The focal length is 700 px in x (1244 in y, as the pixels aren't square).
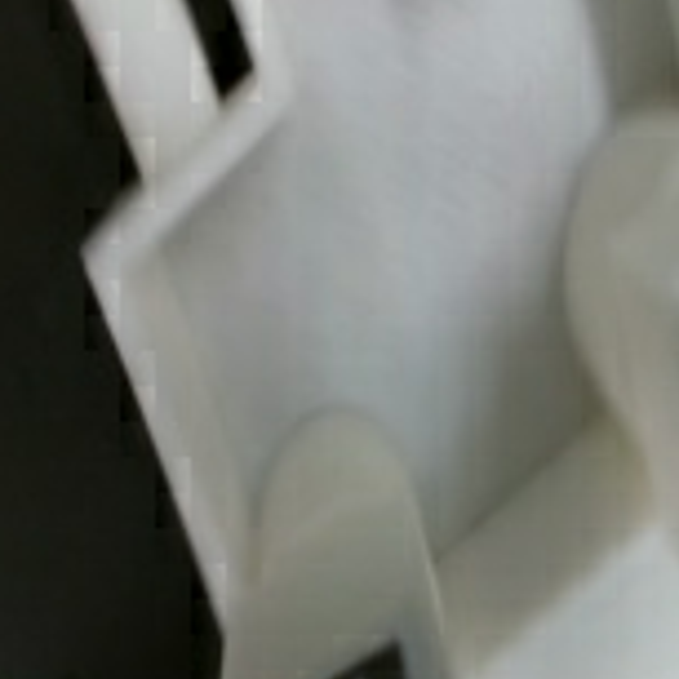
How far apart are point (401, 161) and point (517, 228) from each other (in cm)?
2.4

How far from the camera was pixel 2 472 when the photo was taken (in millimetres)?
145

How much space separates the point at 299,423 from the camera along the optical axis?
0.143 meters

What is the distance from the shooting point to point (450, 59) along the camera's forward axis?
13.2 centimetres

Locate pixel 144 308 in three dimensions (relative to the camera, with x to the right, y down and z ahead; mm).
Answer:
(-33, -3, 118)

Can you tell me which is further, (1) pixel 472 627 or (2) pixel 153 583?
(2) pixel 153 583

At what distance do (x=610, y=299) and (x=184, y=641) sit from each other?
0.315ft

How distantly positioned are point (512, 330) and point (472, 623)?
3.4cm

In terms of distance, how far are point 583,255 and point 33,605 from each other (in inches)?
4.73

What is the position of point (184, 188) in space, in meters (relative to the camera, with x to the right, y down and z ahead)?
(-0.024, -0.013, 0.107)

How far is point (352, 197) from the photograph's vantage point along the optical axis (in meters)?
0.136

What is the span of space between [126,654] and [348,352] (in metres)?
0.062

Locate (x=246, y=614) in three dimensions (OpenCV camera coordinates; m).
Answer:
(-0.015, 0.024, 0.109)

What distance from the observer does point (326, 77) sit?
0.433 ft

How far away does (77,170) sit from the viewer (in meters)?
0.135

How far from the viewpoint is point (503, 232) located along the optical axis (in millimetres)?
138

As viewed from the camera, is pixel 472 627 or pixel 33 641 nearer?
pixel 472 627

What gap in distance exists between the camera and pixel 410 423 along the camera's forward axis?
14.4 centimetres

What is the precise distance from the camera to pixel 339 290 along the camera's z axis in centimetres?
13.9

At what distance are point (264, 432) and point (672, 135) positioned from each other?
0.082 m
